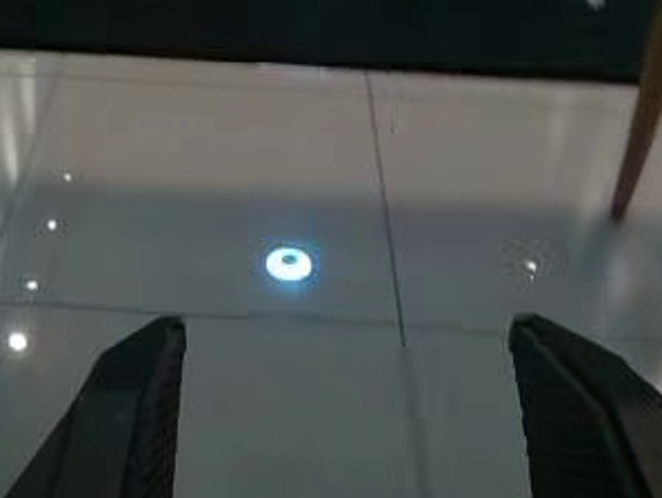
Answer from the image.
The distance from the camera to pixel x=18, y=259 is 1121 mm.
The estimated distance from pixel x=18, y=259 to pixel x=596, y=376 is 1112 mm.
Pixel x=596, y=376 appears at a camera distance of 94 mm.
